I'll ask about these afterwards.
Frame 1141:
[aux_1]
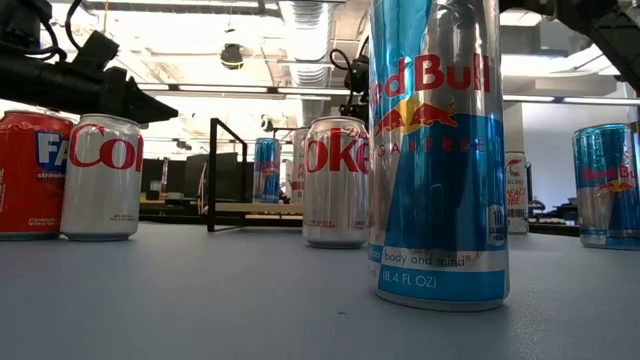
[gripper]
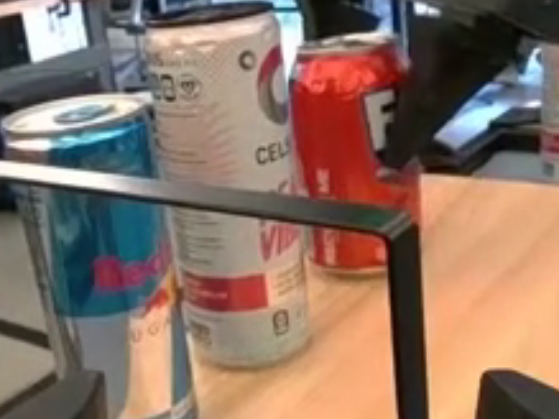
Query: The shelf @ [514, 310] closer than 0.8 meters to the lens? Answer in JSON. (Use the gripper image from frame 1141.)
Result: {"result": true}
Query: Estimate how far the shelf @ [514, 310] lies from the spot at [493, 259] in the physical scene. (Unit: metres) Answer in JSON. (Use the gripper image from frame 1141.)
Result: {"result_m": 0.070}
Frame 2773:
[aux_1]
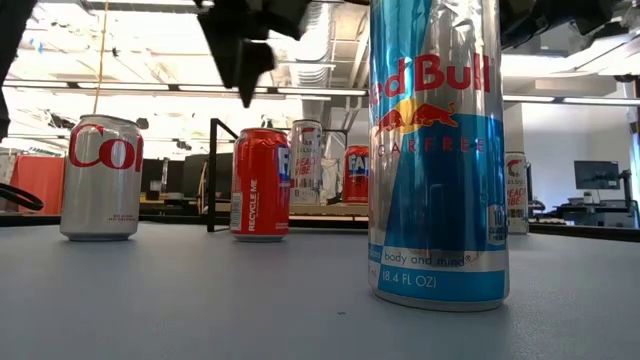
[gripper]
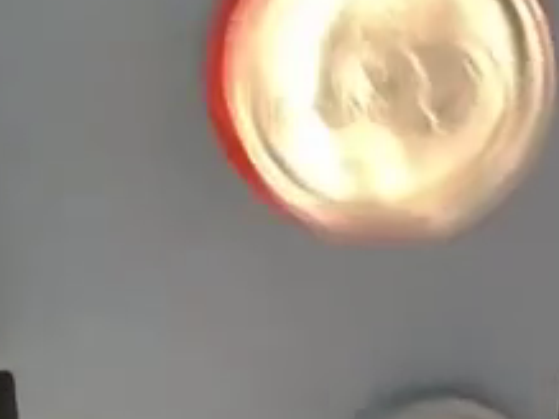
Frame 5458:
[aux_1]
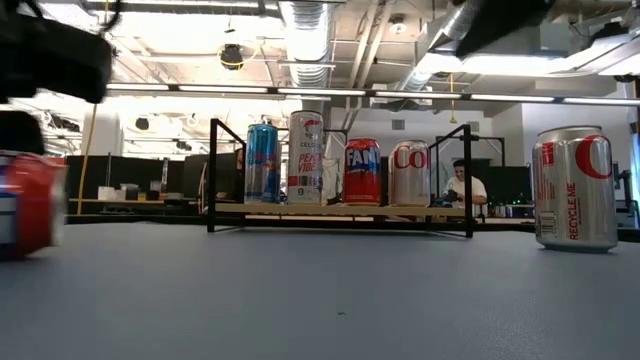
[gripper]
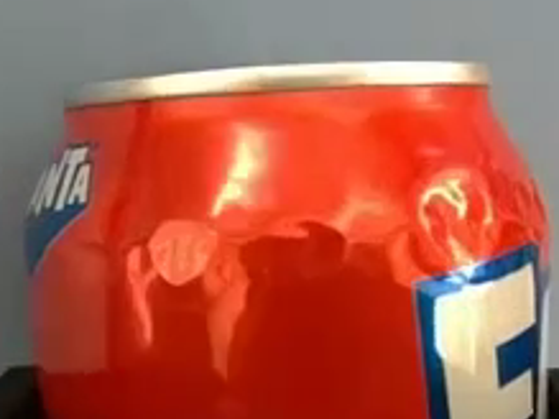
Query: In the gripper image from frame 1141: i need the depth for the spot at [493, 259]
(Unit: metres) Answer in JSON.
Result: {"result_m": 0.486}
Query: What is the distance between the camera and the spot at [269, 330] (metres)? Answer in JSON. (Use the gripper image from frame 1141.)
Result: {"result_m": 0.390}
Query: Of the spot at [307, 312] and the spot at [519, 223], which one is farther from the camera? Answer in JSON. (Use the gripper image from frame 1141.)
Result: {"result": "spot at [519, 223]"}
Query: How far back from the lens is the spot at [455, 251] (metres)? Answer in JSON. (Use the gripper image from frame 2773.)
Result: {"result_m": 0.275}
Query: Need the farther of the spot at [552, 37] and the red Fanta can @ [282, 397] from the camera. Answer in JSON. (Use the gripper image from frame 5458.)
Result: {"result": "spot at [552, 37]"}
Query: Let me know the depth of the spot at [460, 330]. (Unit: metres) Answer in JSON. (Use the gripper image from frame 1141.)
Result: {"result_m": 0.404}
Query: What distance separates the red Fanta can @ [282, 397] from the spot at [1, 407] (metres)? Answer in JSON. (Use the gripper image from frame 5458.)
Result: {"result_m": 0.031}
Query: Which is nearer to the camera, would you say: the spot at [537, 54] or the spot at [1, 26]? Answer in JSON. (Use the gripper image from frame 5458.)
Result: {"result": "spot at [1, 26]"}
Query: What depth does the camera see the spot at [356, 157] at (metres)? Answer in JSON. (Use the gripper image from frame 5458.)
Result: {"result_m": 0.085}
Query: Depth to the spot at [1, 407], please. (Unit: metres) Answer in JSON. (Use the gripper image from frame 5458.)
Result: {"result_m": 0.088}
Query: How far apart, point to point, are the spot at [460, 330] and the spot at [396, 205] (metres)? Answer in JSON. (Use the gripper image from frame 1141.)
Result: {"result_m": 0.084}
